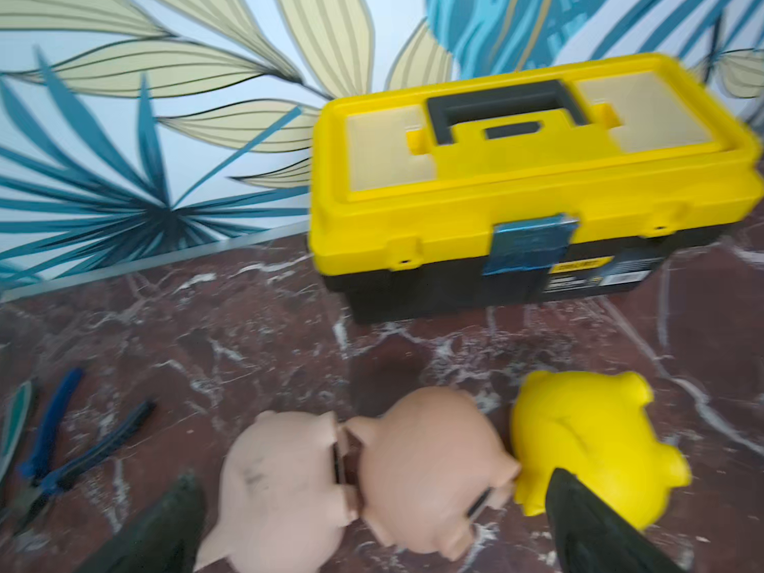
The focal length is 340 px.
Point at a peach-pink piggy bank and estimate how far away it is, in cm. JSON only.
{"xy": [438, 468], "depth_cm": 23.8}
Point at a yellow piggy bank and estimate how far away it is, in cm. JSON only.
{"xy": [581, 427], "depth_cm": 25.0}
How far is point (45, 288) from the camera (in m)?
0.490
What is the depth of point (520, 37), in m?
0.390
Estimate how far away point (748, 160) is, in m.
0.250
